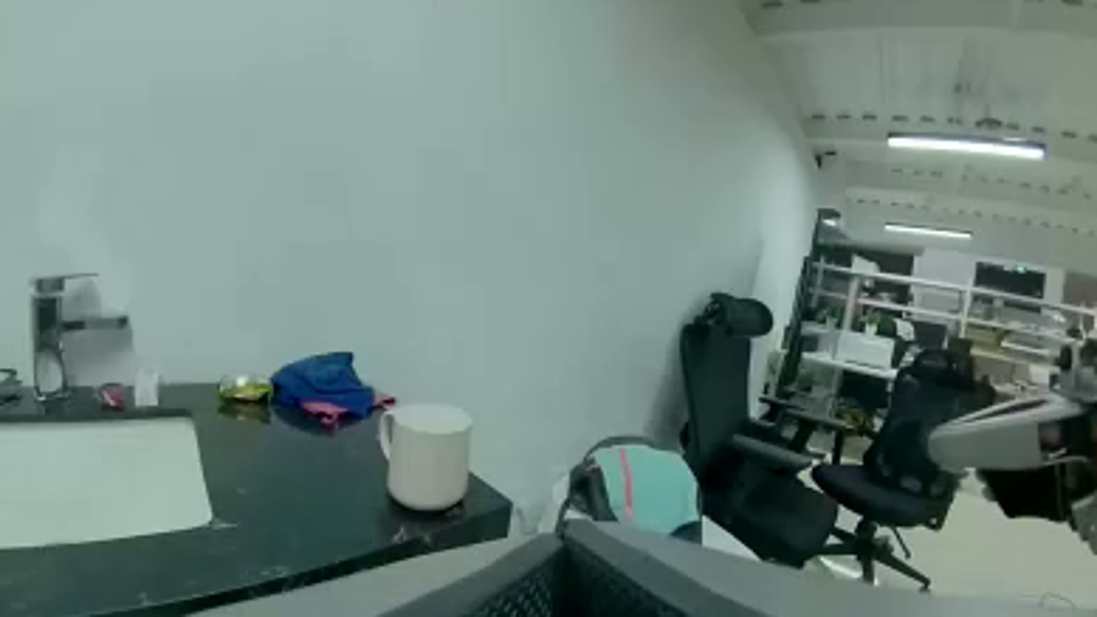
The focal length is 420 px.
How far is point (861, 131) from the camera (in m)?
3.087
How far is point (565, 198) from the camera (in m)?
1.147
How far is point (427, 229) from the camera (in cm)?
84.3
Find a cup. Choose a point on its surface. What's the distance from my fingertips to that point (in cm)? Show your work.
Where the fingertips would meet: pixel (587, 521), depth ≈ 11.0 cm
Cup: pixel (427, 457), depth ≈ 37.9 cm
Ahead = object depth - fingertip depth = 37.9 - 11.0 = 26.9 cm
Right of the fingertips ≈ -13.0 cm
Down from the fingertips ≈ 7.0 cm
Straight-line distance = sqrt(ahead^2 + right^2 + down^2) = sqrt(26.9^2 + (-13.0)^2 + 7.0^2) = 30.7 cm
